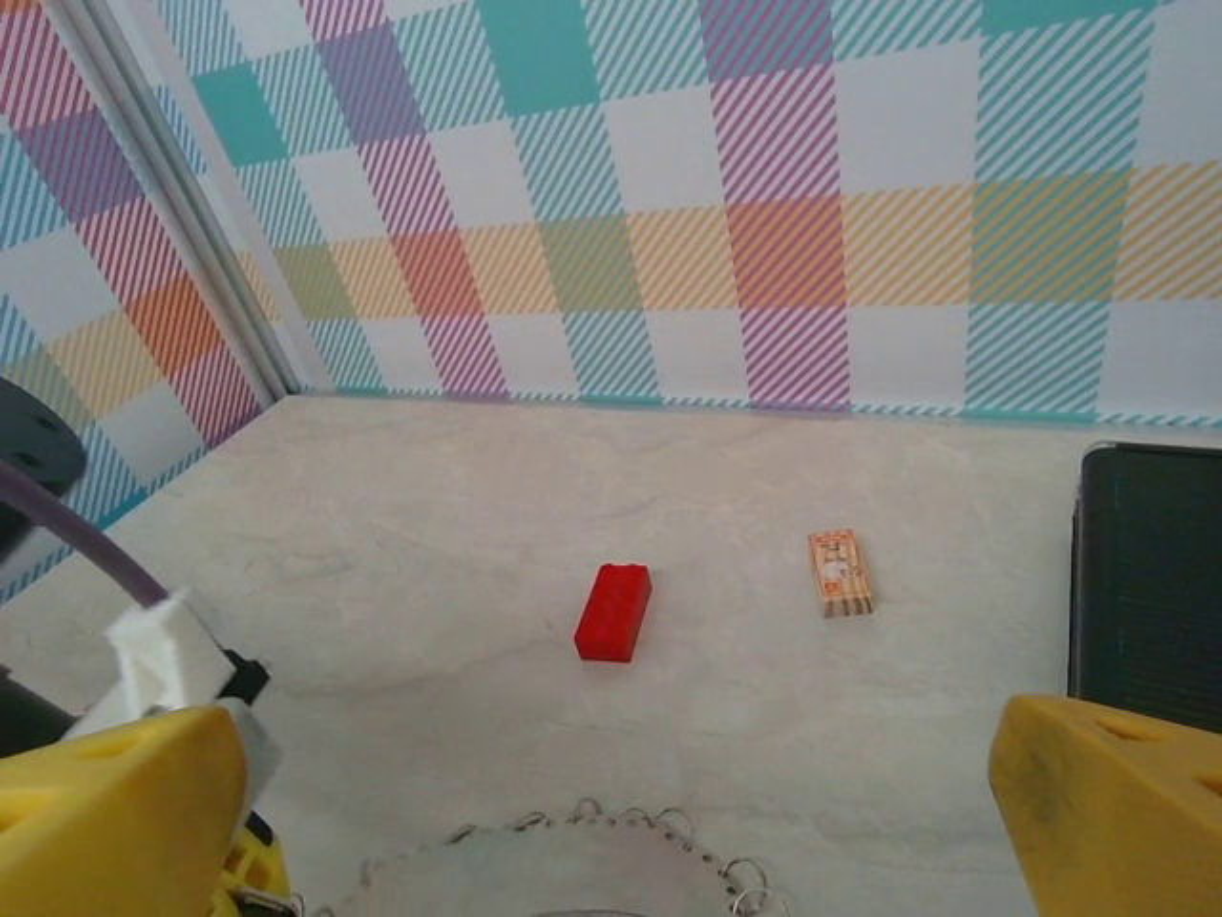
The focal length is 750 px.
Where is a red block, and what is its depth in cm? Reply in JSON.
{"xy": [613, 612], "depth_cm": 45.3}
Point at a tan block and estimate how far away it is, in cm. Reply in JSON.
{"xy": [841, 572], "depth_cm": 44.6}
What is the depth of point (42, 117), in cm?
70.9
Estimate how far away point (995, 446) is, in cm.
53.0
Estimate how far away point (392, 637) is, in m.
0.51
